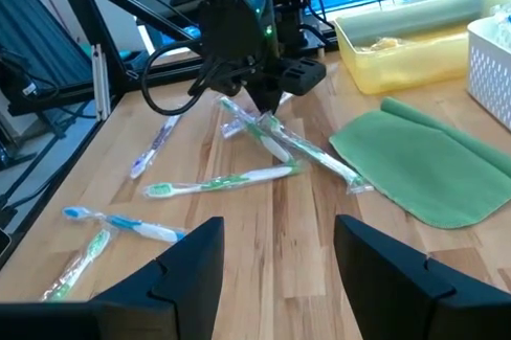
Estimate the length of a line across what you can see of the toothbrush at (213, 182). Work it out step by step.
Physical span ≈ 19.8 cm
Edge pixels: (144, 194), (301, 169)
Span in the image = √((301 - 144)² + (194 - 169)²) = 159 px
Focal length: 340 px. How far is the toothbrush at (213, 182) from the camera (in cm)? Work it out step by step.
Depth = focal length · physical span / span in the image = 340 · 19.8 / 159 = 42.3 cm
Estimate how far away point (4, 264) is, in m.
0.383
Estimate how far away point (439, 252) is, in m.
0.279
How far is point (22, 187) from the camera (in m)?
2.058
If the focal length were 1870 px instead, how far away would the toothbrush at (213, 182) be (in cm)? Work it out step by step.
Depth = focal length · physical span / span in the image = 1870 · 19.8 / 159 = 232.9 cm
